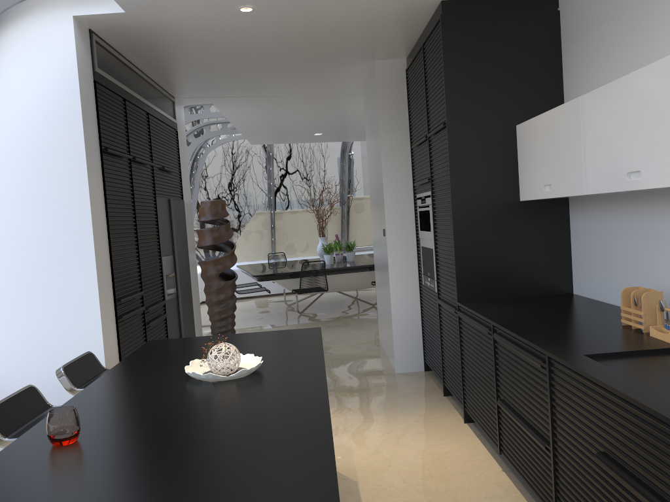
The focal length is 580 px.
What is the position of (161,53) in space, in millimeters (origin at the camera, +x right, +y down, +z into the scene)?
(-1385, -1579, 4645)

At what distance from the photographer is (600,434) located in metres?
2.09

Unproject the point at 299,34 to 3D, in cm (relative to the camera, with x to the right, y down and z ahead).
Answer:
(-27, -164, 440)

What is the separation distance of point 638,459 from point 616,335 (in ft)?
3.11

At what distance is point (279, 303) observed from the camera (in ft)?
35.2

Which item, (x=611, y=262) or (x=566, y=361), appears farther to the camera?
(x=611, y=262)

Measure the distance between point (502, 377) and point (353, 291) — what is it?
861 cm

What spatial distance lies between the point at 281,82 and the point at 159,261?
216 cm

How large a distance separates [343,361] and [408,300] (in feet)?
3.61

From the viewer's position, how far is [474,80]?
393 centimetres

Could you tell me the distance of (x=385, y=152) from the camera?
534cm

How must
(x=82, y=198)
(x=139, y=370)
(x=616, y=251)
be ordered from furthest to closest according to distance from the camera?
1. (x=82, y=198)
2. (x=616, y=251)
3. (x=139, y=370)

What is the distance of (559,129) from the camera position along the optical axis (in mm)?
3285

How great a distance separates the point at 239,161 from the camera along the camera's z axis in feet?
37.7

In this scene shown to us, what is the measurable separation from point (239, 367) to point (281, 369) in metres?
0.22

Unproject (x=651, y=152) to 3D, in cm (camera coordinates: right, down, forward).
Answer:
(133, -41, 243)

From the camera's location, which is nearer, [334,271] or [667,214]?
[667,214]

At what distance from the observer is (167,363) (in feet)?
9.10

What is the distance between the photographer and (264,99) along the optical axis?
21.7ft

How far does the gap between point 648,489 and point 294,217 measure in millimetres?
10569

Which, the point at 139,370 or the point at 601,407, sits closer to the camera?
the point at 601,407

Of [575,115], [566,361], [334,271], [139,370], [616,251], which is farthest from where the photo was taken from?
[334,271]

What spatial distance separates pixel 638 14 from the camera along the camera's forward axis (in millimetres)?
3035
